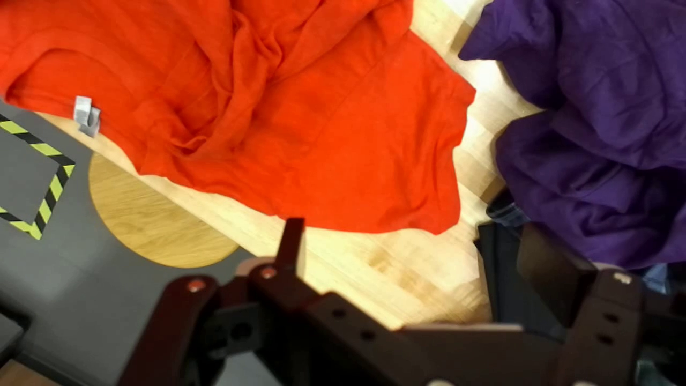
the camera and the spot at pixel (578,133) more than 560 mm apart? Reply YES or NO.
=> NO.
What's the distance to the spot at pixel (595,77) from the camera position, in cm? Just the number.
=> 26.2
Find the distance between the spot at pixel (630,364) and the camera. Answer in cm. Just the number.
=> 7.5
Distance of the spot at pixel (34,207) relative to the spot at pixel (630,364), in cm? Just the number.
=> 204.2
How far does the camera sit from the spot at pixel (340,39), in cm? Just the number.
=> 32.4
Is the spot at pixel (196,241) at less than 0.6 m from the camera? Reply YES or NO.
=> NO.
